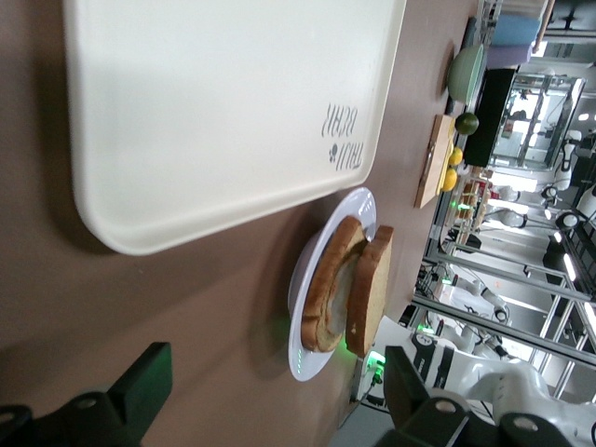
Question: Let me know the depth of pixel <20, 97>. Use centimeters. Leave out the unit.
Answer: 12.3

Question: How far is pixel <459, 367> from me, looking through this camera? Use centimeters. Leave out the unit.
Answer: 79.9

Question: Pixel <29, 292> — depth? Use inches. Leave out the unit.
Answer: 5.6

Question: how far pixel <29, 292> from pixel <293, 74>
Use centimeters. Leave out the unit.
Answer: 21.1

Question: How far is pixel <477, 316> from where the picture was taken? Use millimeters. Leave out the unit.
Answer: 1411

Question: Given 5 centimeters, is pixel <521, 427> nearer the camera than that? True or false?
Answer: false

